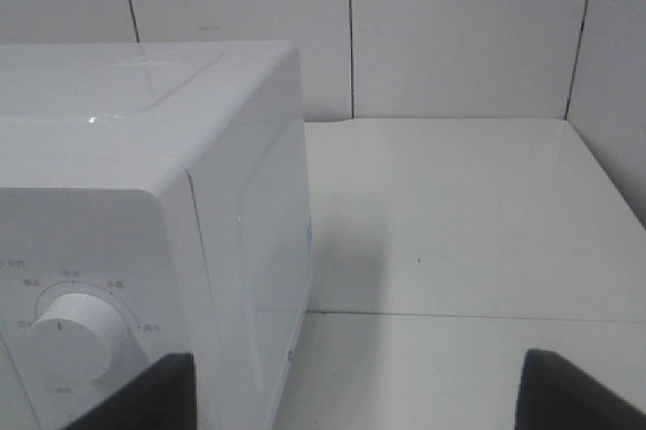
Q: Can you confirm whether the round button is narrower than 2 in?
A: yes
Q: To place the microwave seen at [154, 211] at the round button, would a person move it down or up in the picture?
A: down
